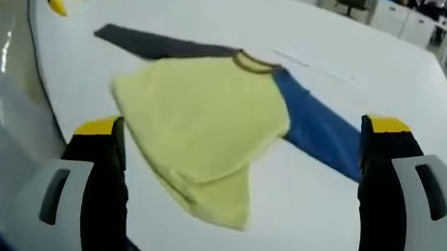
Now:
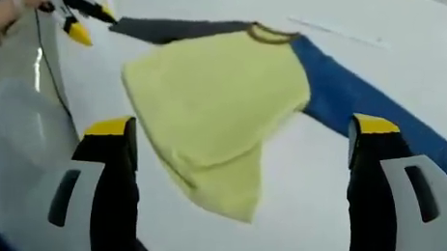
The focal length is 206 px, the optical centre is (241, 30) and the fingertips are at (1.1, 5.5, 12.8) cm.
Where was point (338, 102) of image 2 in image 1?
[315, 133]
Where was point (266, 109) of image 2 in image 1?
[252, 134]
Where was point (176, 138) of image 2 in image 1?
[171, 156]
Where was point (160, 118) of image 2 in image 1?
[154, 135]
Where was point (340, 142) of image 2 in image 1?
[319, 167]
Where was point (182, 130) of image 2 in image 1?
[177, 149]
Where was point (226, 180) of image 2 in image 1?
[220, 195]
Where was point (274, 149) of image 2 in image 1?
[260, 171]
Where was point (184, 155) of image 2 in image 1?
[181, 173]
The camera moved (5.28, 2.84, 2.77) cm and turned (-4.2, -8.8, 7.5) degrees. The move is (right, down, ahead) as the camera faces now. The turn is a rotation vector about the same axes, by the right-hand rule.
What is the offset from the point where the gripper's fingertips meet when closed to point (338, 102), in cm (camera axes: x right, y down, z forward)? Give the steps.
In image 1: (315, 133)
Lens distortion: too large to triangulate
Depth by eye ~ 30.0 cm
Right of the camera ~ 16.1 cm
Down from the camera ~ 12.1 cm
Offset = (right, down, depth) - fingertips = (16.1, 12.1, 30.0) - (1.1, 5.5, 12.8) = (15.0, 6.6, 17.2) cm
Between the fingers? no
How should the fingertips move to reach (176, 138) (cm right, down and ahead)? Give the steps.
In image 1: (171, 156)
Lens distortion: large, but it has little effect on this depth
Corrected for the turn = (171, 156) rotated by (4.2, 8.8, -7.5) degrees = (221, 138)
Shift in x = 221 - 176 = 45 px
Pixels from centre = 221 - 241 = -20 px
Depth = (focal length * move right - pixels from centre * move ahead) / shift = (206 * 5.28 - (-20) * 2.77) / 45 = (1087.68 - (-55.4)) / 45 = 1143.08 / 45 = 25.4 cm
Right of the camera ~ -9.3 cm
Down from the camera ~ 15.5 cm
Offset = (right, down, depth) - fingertips = (-9.3, 15.5, 25.4) - (1.1, 5.5, 12.8) = (-10.4, 10.0, 12.6) cm
Between the fingers? no
